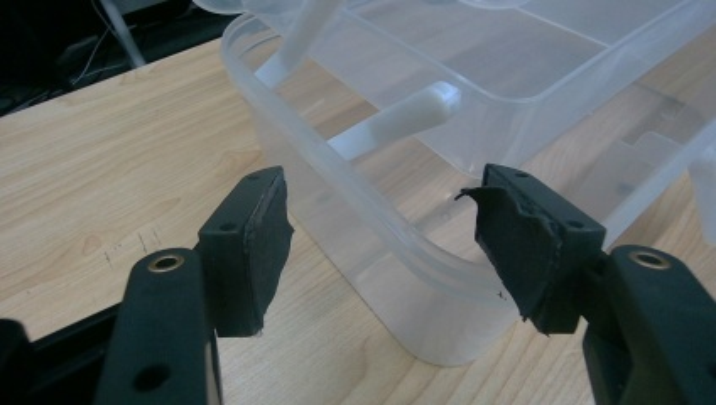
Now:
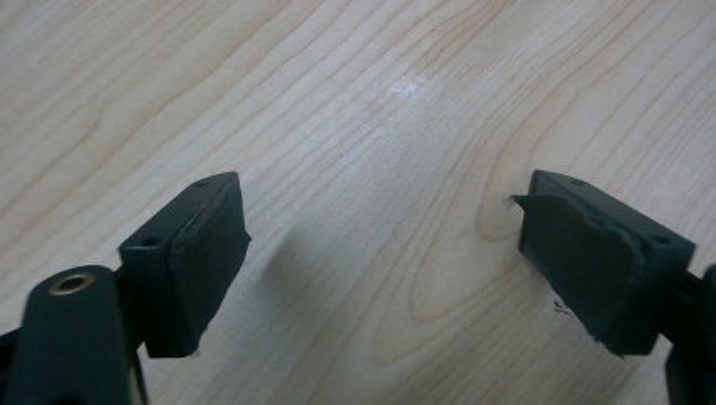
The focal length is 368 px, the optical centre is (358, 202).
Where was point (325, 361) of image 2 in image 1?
out of view
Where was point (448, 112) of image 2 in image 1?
out of view
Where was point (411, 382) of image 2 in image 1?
out of view
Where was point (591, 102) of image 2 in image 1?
out of view
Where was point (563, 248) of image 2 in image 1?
on the gripper
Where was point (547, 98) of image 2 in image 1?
out of view
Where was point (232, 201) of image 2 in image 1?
on the gripper
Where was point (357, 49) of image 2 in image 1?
out of view
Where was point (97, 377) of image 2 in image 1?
on the gripper
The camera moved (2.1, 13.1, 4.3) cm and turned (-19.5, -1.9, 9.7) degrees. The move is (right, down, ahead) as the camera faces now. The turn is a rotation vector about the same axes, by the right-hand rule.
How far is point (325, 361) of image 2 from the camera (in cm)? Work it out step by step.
Match in image 1: out of view, so can't triangulate
Depth ≈ 10.5 cm
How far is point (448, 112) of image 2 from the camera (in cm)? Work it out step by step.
Match in image 1: out of view, so can't triangulate
Depth ≈ 12.2 cm
